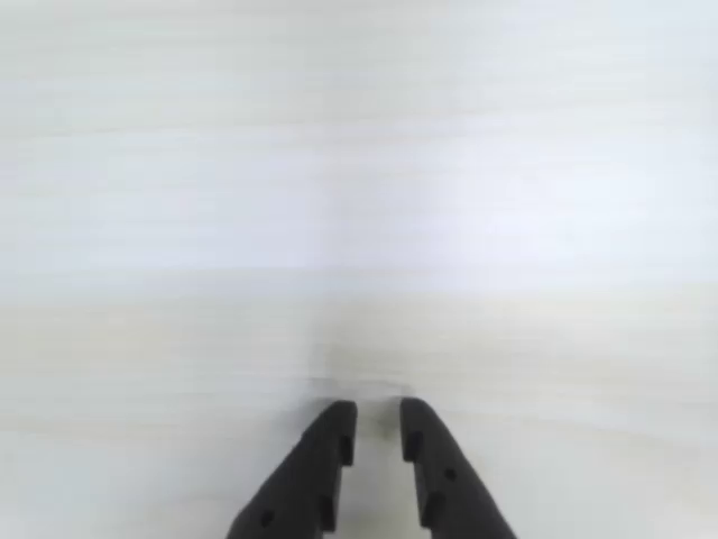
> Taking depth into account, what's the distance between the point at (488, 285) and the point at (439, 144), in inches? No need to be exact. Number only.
2
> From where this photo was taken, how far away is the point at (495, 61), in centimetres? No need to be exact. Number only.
12
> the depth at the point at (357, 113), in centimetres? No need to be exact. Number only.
13
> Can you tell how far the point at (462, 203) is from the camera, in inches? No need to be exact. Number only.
5
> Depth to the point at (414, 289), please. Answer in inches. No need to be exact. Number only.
5
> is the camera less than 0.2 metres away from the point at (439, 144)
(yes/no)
yes
